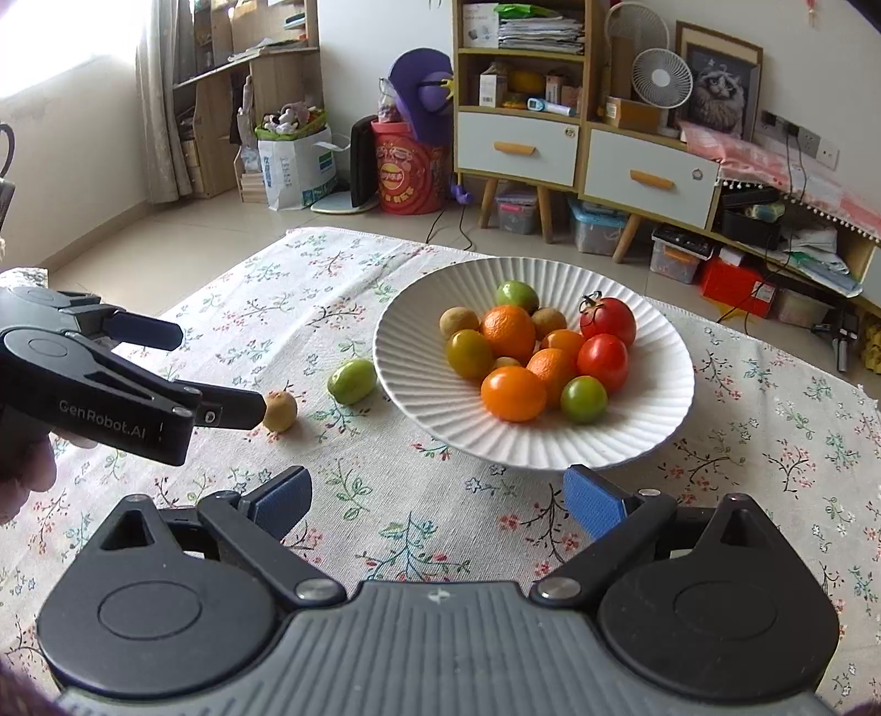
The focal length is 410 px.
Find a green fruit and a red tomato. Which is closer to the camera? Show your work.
Green fruit: pixel (353, 381), depth: about 26.1 cm
Red tomato: pixel (604, 359), depth: about 22.8 cm
Compare the depths: 22.8 < 26.1
Closer to the camera: red tomato
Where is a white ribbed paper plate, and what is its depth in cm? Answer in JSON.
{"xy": [423, 386], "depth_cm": 23.8}
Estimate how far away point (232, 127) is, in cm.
138.4
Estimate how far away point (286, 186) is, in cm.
143.1
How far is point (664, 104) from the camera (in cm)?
80.9
